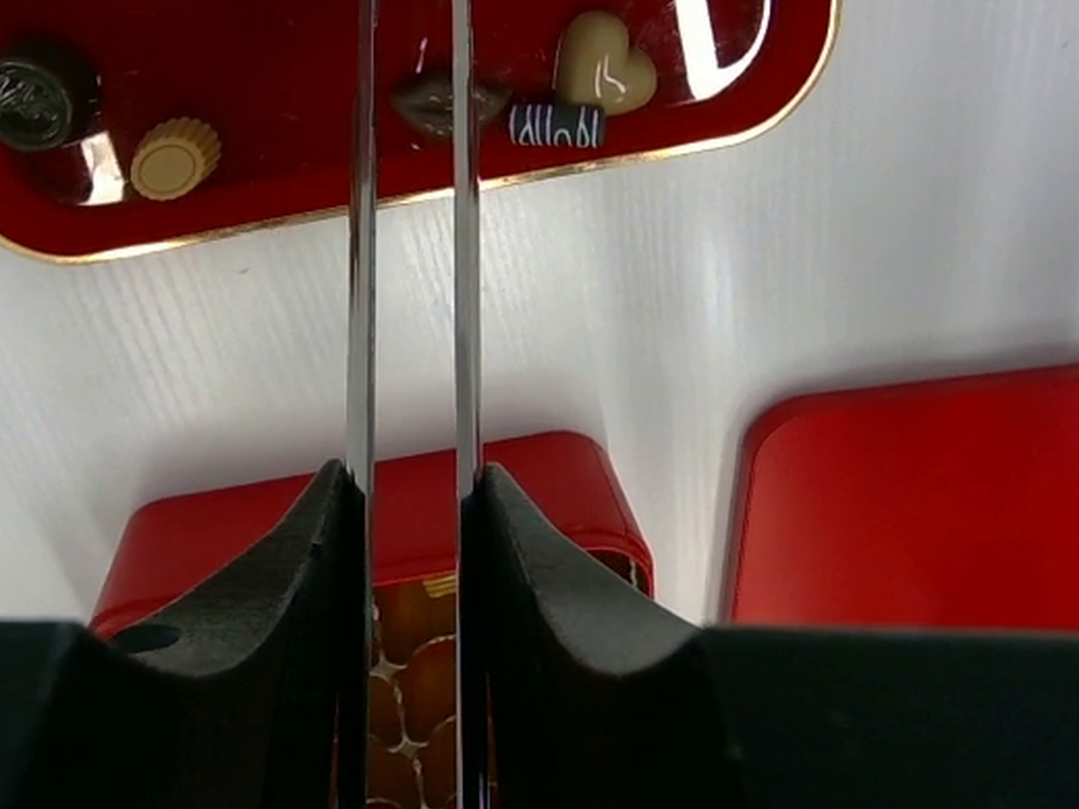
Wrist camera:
[request] What's the actual width across the tan heart at [602, 61]?
[reply] 1.1 inches
[request] Looking at this photo, what's the depth of the tan heart at [602, 61]?
[reply] 8.5 inches
[request] How much length does the tan fluted cup at [175, 158] have?
[reply] 1.1 inches
[request] Which has the larger distance to the camera, the box at [561, 482] or the tan fluted cup at [175, 158]?
[reply] The box
[request] How much distance lies between the box at [561, 482] and the tan fluted cup at [175, 158], point to point?
[reply] 6.0 inches
[request] gripper aperture needed for the tan fluted cup at [175, 158]?
[reply] 0.7 inches
